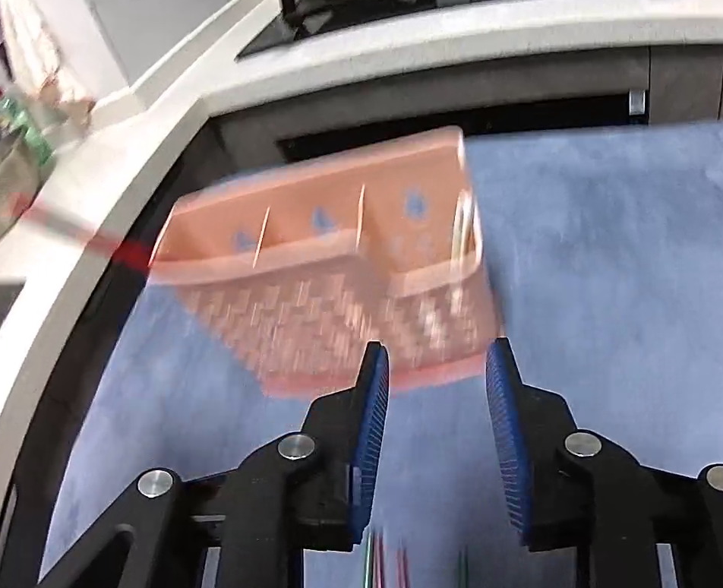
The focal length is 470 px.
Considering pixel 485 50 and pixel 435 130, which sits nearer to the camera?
pixel 485 50

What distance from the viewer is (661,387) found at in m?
0.252

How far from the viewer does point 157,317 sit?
469 mm

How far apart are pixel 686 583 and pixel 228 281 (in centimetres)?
23.4

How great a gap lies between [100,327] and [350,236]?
46.1 centimetres

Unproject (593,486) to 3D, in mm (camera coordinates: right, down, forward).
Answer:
(36, 33, 65)

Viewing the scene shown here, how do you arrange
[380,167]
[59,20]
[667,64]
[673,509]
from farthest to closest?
1. [59,20]
2. [667,64]
3. [380,167]
4. [673,509]

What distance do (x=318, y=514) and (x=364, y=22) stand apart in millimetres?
735

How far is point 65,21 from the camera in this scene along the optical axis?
607mm

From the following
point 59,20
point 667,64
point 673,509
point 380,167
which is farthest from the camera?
point 59,20

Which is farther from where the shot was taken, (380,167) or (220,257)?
(220,257)

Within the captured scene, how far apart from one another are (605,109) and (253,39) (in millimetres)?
635

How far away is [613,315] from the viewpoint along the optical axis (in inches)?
11.61

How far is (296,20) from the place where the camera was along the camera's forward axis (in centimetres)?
75.1

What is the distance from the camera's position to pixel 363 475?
82 mm

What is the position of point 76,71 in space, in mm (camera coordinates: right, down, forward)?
(-556, -386, 695)

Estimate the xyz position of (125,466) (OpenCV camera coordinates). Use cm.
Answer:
(-21.7, 15.8, 36.8)

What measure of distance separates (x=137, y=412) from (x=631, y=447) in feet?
1.332

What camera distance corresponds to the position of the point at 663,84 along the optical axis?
509 mm

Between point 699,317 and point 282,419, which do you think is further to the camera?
point 282,419

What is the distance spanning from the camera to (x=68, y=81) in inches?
27.12

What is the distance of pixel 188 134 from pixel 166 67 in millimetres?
226

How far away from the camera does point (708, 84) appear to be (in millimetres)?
483
